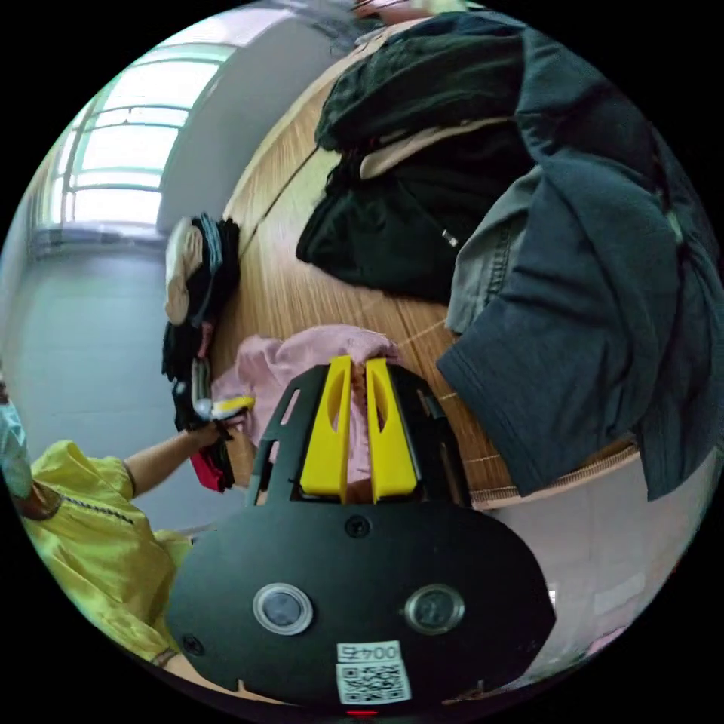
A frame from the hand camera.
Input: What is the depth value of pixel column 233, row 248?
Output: 709 millimeters
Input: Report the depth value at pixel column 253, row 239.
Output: 625 millimeters
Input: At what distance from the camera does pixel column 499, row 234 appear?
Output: 155 millimeters
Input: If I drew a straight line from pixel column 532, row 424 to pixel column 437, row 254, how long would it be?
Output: 200 millimeters
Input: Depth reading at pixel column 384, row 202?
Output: 250 millimeters
